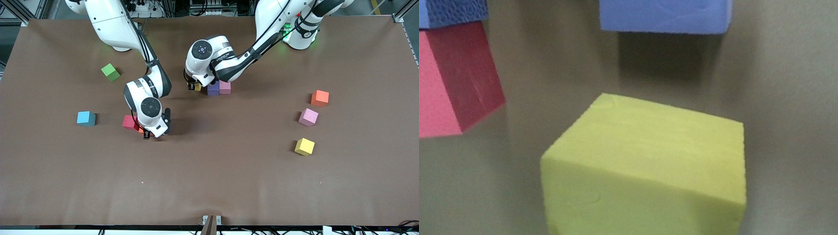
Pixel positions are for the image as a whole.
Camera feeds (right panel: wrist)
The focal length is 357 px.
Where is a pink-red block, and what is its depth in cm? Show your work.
Position in the image: (421, 81)
Endpoints: (426, 32), (440, 136)
Span in pixels = sqrt((440 - 426)**2 + (136 - 32)**2) = 105 px
Actual span ~ 6.0 cm
Depth = focal length * actual span / span in pixels = 357 * 6.0 / 105 = 20.4 cm
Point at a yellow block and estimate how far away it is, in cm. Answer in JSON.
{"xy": [648, 207], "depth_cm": 10.5}
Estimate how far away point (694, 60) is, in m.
0.22
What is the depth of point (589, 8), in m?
0.22
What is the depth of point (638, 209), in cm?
10.6
